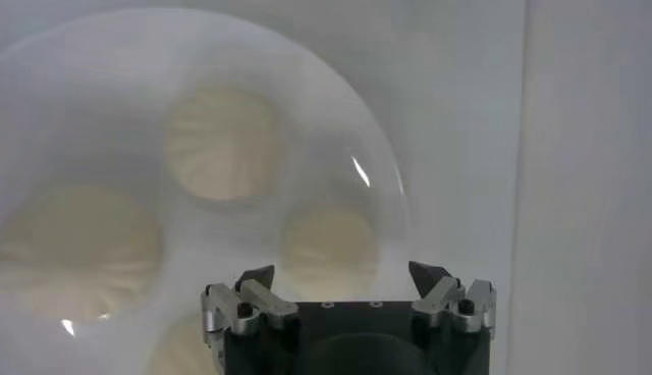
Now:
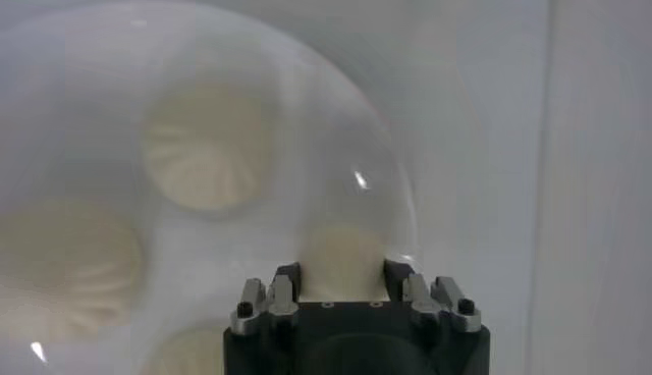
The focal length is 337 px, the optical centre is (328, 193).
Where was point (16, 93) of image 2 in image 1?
[54, 87]
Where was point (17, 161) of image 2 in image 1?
[49, 149]
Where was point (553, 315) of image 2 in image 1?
[531, 309]
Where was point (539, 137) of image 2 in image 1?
[517, 145]
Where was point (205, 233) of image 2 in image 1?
[216, 223]
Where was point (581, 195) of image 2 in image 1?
[554, 199]
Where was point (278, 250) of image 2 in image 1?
[283, 240]
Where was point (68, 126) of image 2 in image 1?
[97, 120]
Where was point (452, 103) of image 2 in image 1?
[440, 112]
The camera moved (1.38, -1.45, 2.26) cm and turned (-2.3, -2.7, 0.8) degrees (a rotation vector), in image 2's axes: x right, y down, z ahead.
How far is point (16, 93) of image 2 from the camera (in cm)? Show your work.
In image 1: (54, 87)
Lens distortion: small
Corrected for the turn = (54, 87) rotated by (2.3, 2.7, -0.8) degrees = (75, 80)
Parallax in x = 75 - 16 = 59 px
Pixels from centre = 75 - 328 = -253 px
Depth = (focal length × move right - pixels from centre × move ahead) / parallax = (337 × 1.38 - (-253) × 2.26) / 59 = (465.06 - (-571.78)) / 59 = 1036.84 / 59 = 17.6 cm
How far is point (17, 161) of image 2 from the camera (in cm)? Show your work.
In image 1: (49, 149)
Lens distortion: small
Corrected for the turn = (49, 149) rotated by (2.3, 2.7, -0.8) degrees = (73, 141)
Parallax in x = 73 - 17 = 56 px
Pixels from centre = 73 - 328 = -255 px
Depth = (focal length × move right - pixels from centre × move ahead) / parallax = (337 × 1.38 - (-255) × 2.26) / 56 = (465.06 - (-576.3)) / 56 = 1041.36 / 56 = 18.6 cm
